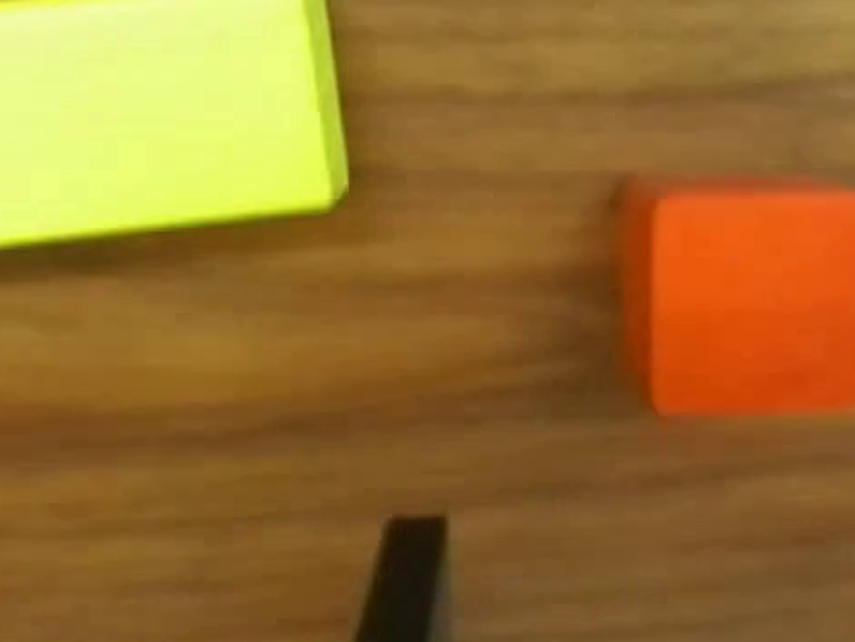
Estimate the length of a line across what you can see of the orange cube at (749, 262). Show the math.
True span ≈ 3.0 cm
Edge pixels: (749, 179), (749, 411)
Apparent span = 411 − 179 = 232 px
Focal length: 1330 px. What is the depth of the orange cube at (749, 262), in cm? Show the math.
Depth = focal length × true span ÷ apparent span = 1330 × 3.0 ÷ 232 = 17.2 cm
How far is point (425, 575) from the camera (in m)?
0.139
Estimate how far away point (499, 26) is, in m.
0.196
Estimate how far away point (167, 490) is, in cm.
21.2
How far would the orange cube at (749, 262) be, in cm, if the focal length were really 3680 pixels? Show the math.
Depth = focal length × true span ÷ apparent span = 3680 × 3.0 ÷ 232 = 47.6 cm
